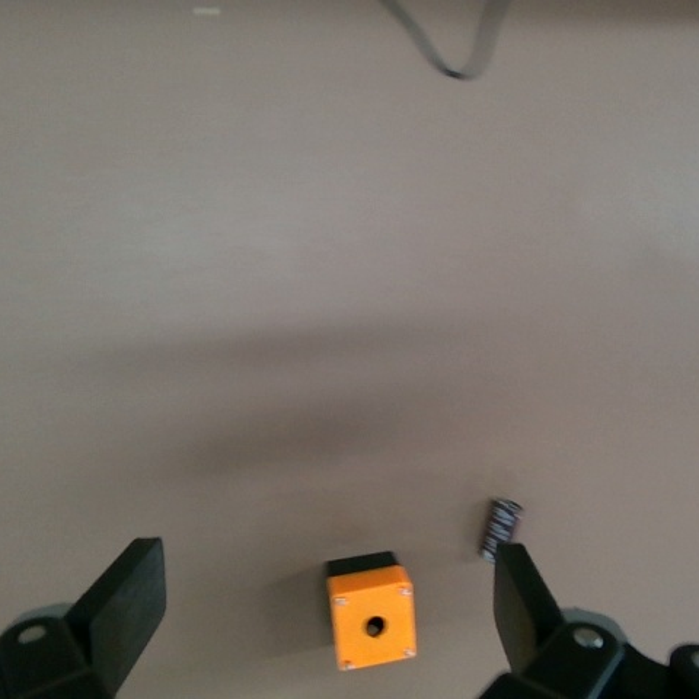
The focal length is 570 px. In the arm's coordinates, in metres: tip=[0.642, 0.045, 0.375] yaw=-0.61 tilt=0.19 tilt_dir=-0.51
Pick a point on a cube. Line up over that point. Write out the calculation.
Cube: pixel (372, 619)
Going straight down, the gripper lands at: (283, 376)
Error right in the image ~ 0.075 m
Error up in the image ~ -0.229 m
Image right, in the arm's axes = (cos(yaw), sin(yaw)) = (cos(-0.61), sin(-0.61)) = (0.820, -0.573)
Image up, in the arm's axes = (-sin(yaw), cos(yaw)) = (0.573, 0.820)
Move = error right * image right + error up * image up = 0.075 * (0.820, -0.573) + (-0.229) * (0.573, 0.820) = (-0.070, -0.231) m
Goal = tip + move = (0.642, 0.045) + (-0.070, -0.231) = (0.572, -0.186) m
Distance to move = sqrt((-0.070)**2 + (-0.231)**2) = 0.241 m
Lined up before the move (within 0.02 m)? 0.241 >= 0.02, so no
